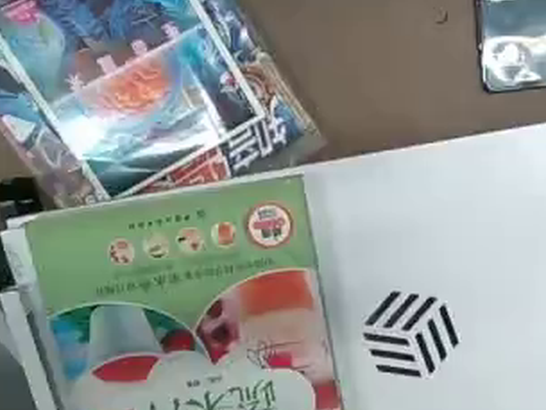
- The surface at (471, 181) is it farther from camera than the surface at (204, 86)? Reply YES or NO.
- NO
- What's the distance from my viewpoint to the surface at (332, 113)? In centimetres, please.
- 56.3 centimetres
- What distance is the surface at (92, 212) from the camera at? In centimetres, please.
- 46.0 centimetres
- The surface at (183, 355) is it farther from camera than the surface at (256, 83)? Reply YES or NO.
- NO
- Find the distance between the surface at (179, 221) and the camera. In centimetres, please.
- 45.4 centimetres
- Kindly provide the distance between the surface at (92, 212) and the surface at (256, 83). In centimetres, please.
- 17.3 centimetres
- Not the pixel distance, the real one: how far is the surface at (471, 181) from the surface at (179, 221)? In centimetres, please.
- 18.9 centimetres
